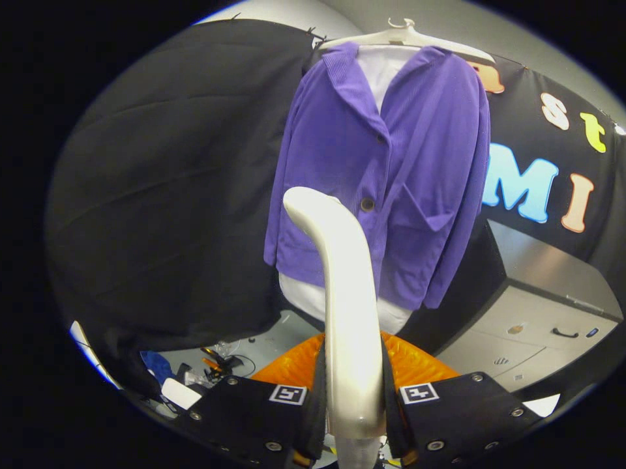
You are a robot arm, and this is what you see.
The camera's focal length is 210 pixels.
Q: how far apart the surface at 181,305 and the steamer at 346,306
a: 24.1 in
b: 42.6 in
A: b
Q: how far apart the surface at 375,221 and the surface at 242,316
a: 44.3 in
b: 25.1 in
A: a
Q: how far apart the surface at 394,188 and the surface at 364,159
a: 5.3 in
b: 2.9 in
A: b
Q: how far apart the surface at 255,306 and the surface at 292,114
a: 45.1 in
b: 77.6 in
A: a
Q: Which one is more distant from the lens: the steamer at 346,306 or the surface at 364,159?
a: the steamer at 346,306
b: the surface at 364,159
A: b
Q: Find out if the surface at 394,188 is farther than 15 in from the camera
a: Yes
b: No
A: b
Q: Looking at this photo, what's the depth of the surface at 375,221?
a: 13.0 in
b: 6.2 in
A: a
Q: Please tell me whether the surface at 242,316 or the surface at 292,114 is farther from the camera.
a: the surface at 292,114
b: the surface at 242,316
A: b
